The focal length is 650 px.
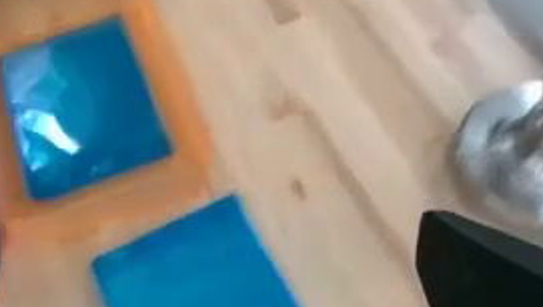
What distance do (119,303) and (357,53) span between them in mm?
324

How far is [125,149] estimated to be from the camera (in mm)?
581

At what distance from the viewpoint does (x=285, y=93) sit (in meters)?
0.623

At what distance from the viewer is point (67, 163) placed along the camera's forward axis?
0.573m

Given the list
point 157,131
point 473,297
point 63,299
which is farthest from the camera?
point 157,131

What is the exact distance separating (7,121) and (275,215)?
0.270 meters

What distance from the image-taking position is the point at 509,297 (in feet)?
0.297

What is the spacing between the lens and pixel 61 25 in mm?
658

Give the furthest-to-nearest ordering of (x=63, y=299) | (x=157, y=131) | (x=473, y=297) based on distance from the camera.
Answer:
1. (x=157, y=131)
2. (x=63, y=299)
3. (x=473, y=297)

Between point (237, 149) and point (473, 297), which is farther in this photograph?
point (237, 149)

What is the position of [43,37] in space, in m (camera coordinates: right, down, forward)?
(-0.239, -0.122, 0.650)

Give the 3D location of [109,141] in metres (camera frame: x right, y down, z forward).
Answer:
(-0.150, -0.011, 0.585)

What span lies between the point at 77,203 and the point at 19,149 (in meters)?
0.083

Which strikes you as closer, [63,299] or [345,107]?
[63,299]

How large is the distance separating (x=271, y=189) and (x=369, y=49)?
0.579 feet

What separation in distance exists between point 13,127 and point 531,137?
445mm

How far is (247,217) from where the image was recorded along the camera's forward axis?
1.822ft

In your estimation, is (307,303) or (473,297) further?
(307,303)

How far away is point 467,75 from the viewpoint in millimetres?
631

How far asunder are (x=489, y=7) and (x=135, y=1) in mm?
352

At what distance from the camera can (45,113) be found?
23.59 inches

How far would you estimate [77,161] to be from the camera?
0.575m

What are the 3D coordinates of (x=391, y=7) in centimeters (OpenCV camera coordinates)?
(11.5, -14.6, 67.1)
